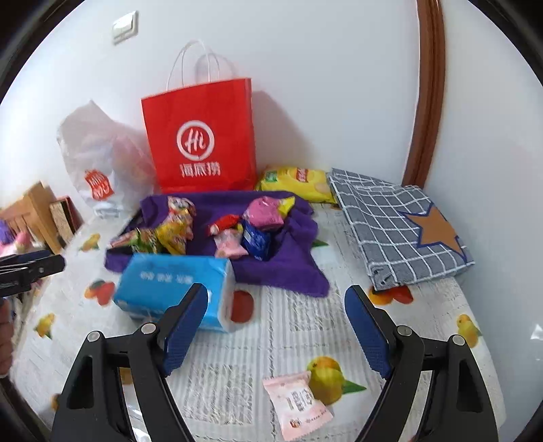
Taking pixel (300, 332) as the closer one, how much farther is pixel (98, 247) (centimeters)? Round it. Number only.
11
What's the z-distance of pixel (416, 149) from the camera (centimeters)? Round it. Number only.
46
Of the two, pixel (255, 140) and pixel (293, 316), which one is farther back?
pixel (255, 140)
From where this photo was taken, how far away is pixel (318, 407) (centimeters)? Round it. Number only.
16
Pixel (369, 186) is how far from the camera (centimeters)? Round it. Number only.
49
